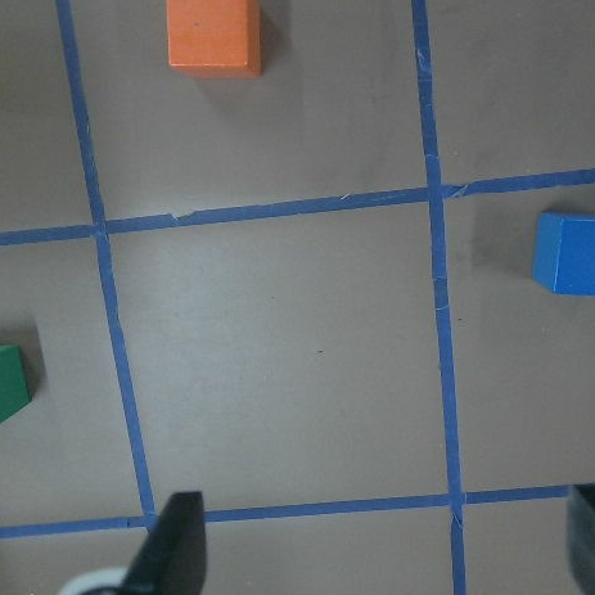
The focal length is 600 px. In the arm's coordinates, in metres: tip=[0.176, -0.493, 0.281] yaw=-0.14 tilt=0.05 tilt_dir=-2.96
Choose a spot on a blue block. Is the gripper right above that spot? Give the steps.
Blue block: pixel (585, 253)
Spot straight below the gripper: (372, 316)
Offset right in the picture ≈ 0.135 m
Offset up in the picture ≈ 0.046 m
Picture right, in the arm's axes = (cos(yaw), sin(yaw)) = (cos(-0.14), sin(-0.14)) = (0.990, -0.140)
Picture up, in the arm's axes = (-sin(yaw), cos(yaw)) = (0.140, 0.990)
Move = offset right × picture right + offset up × picture up = 0.135 × (0.990, -0.140) + 0.046 × (0.140, 0.990) = (0.140, 0.027) m
New position = tip + move = (0.176, -0.493) + (0.140, 0.027) = (0.316, -0.466) m
Distance to move = √(0.140² + 0.027²) = 0.143 m
Lined up (within 0.02 m)? 0.143 ≥ 0.02, so no
